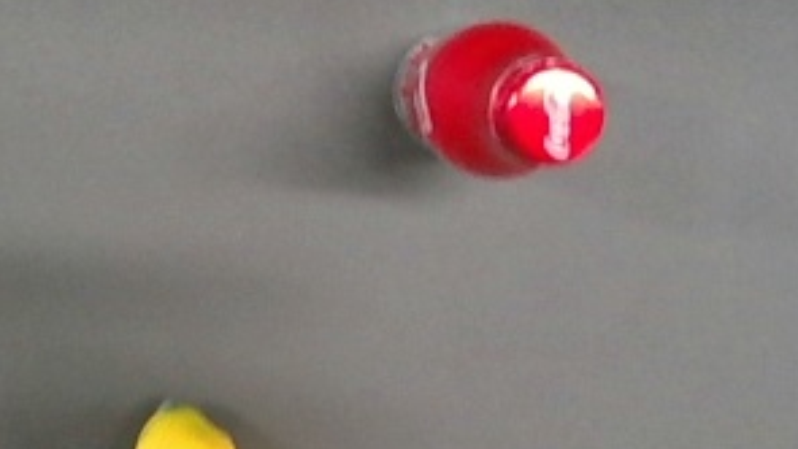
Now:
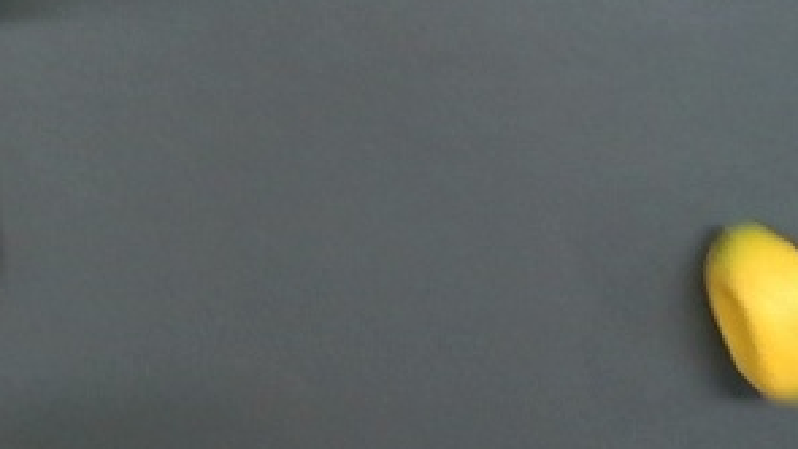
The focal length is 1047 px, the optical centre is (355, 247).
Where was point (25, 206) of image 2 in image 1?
out of view
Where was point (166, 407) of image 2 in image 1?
out of view
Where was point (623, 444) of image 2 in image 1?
out of view
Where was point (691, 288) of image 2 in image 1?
out of view
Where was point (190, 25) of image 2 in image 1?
out of view
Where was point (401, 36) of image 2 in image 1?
out of view
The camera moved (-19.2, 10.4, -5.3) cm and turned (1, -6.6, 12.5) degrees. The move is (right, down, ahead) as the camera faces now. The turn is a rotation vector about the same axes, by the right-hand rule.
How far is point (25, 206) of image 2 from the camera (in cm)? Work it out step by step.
In image 1: out of view, so can't triangulate
Estimated depth ≈ 51.3 cm
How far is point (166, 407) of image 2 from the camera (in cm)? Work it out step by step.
In image 1: out of view, so can't triangulate
Estimated depth ≈ 52.5 cm
